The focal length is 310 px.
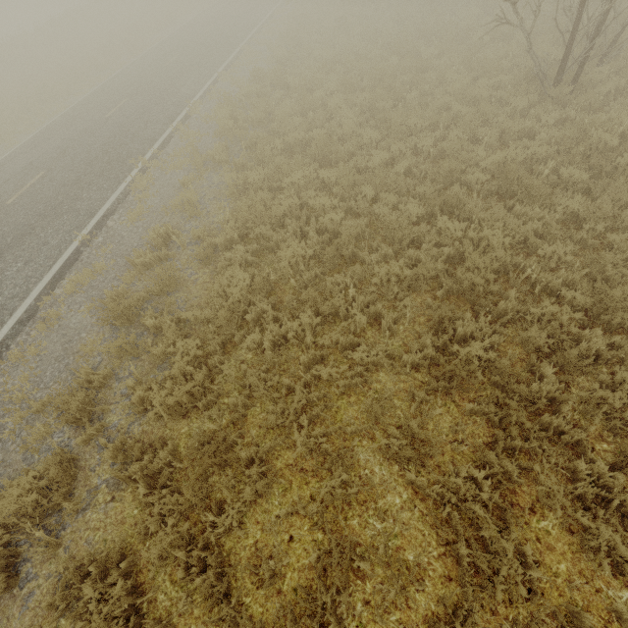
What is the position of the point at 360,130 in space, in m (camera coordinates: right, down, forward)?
(1.27, -4.99, 8.55)

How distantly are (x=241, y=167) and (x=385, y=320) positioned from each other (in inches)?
260

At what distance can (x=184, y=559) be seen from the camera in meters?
3.43

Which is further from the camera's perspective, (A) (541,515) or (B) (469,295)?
(B) (469,295)

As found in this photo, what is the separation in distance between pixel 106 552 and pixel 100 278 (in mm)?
5342

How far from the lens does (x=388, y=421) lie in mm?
4035

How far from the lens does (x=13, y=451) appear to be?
189 inches

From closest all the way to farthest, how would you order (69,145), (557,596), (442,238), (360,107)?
(557,596) < (442,238) < (360,107) < (69,145)

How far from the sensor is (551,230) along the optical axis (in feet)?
17.8

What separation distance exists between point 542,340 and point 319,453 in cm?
337

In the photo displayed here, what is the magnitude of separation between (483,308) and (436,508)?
2970 millimetres

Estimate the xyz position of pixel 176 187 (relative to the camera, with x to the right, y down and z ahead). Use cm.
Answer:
(-390, -356, 888)

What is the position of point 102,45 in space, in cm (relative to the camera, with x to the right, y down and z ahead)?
(-1524, -1934, 2262)

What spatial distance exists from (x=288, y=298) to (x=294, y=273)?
25.5 inches

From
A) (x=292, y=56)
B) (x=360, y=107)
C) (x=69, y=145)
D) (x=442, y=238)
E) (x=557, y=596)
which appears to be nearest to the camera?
(x=557, y=596)

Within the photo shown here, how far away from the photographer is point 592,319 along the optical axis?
442cm

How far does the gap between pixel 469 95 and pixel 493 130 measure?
2.02 m

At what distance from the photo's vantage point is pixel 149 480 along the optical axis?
14.3 feet

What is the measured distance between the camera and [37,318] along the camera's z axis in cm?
652

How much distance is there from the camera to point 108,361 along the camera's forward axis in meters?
5.55

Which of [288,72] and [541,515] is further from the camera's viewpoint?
[288,72]

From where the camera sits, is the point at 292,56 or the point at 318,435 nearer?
the point at 318,435

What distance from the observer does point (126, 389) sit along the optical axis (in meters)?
5.16
